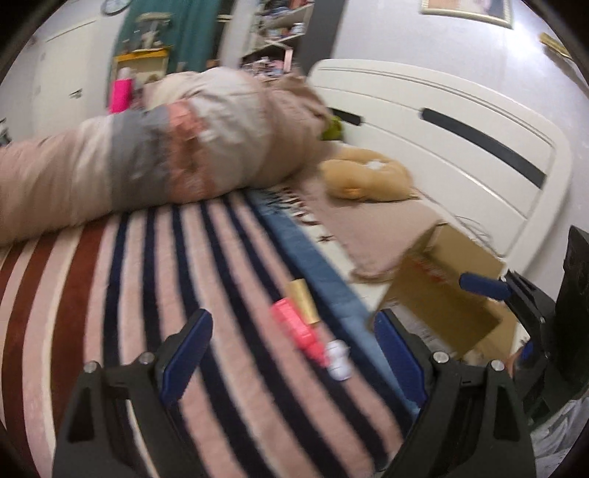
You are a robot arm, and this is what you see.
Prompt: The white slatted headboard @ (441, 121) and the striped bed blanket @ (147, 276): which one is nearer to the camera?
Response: The striped bed blanket

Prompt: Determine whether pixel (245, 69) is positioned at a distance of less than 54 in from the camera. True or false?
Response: False

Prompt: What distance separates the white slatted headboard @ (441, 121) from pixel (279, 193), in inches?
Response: Approximately 25.8 in

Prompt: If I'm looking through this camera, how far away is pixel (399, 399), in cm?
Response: Approximately 24.4 cm

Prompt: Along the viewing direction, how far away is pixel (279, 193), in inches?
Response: Approximately 26.8 in

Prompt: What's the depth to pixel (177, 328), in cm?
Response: Approximately 27.3 cm

